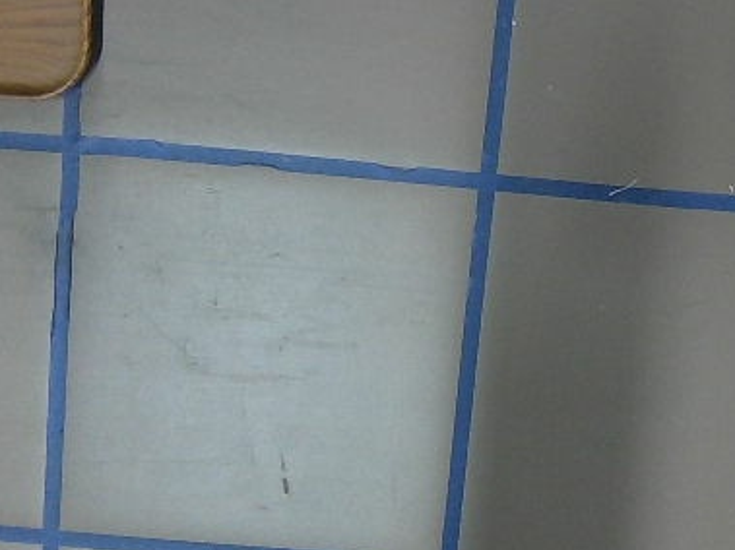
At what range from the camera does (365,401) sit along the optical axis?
0.544m

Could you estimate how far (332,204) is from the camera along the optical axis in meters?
0.528

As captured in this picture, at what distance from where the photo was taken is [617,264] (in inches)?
20.51

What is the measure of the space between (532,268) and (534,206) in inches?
1.45

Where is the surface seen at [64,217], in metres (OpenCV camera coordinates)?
(-0.175, -0.034, 0.541)

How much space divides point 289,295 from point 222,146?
9.5 cm

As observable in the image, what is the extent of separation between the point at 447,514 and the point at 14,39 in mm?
374

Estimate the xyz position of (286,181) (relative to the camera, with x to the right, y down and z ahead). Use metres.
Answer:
(-0.047, -0.055, 0.528)

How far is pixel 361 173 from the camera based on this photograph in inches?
20.62

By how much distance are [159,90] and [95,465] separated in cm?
22.8

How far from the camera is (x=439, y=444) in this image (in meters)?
0.545

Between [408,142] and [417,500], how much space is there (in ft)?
0.713

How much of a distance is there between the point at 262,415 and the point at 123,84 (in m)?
0.210

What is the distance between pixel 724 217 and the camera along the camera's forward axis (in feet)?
1.680

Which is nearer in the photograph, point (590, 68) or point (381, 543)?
point (590, 68)

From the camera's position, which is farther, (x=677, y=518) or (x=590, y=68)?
(x=677, y=518)

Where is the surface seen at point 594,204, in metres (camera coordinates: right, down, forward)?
(0.133, -0.042, 0.517)

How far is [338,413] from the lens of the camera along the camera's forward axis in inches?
21.53

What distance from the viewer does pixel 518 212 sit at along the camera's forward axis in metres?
0.521

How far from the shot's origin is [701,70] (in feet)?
1.643

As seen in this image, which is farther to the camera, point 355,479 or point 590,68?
point 355,479
